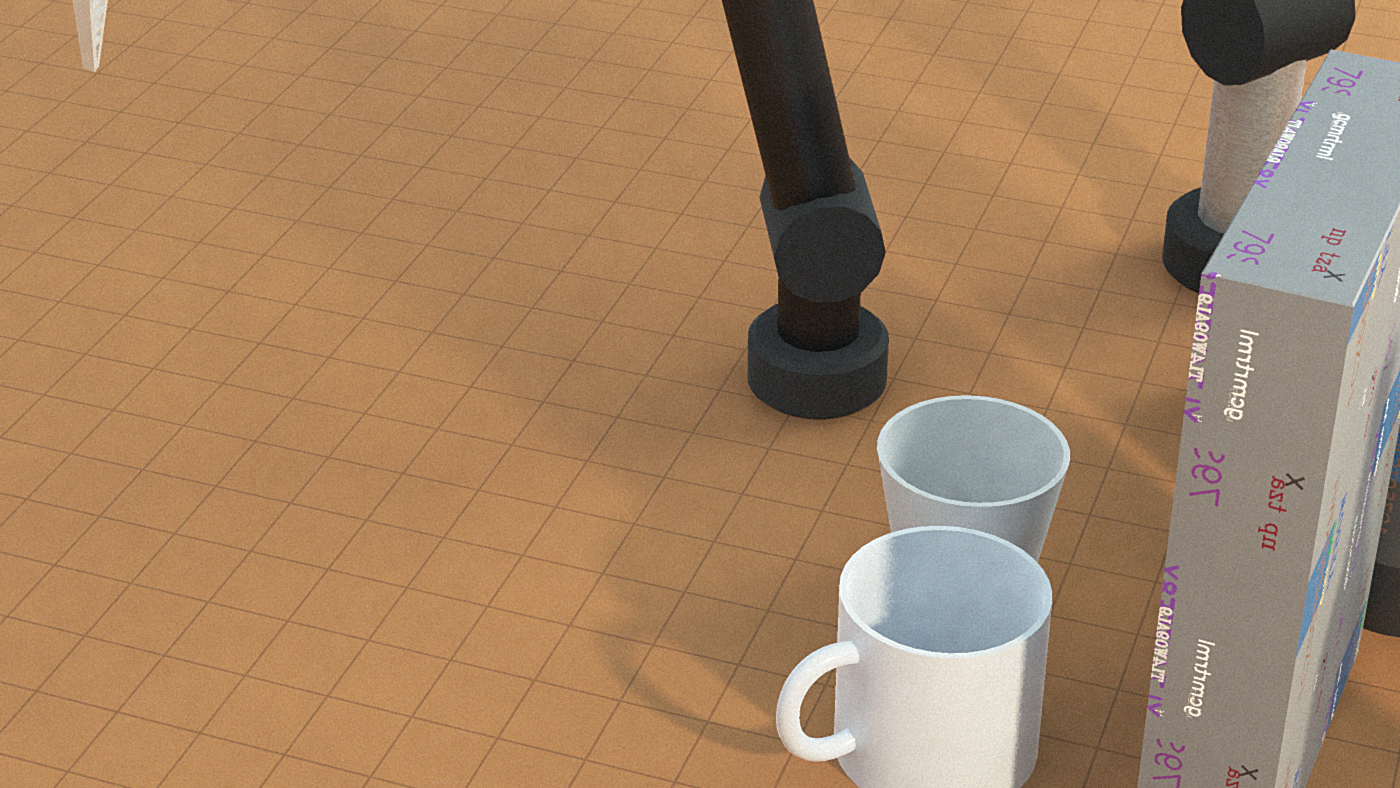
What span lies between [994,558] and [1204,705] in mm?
152

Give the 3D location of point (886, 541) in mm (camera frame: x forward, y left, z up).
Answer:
(1148, -82, -65)

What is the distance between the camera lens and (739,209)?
61.54 inches

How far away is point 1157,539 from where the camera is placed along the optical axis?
50.87 inches

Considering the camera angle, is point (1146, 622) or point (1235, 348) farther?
point (1146, 622)

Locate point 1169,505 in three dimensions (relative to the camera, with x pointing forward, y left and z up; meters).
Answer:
(1.315, -0.237, -0.056)

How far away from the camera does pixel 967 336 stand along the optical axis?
1.446 m

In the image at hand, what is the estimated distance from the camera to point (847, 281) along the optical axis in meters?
1.336

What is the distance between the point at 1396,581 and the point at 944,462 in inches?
8.63

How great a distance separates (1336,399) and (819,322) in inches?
18.23

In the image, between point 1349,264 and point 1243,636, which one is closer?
point 1349,264

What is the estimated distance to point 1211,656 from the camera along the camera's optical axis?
39.82 inches

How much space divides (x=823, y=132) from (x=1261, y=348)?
411 mm

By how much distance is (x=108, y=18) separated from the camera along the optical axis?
5.839ft

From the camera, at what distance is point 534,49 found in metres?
1.740

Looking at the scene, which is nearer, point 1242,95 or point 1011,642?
point 1011,642

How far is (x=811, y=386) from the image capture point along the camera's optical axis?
1.363 metres
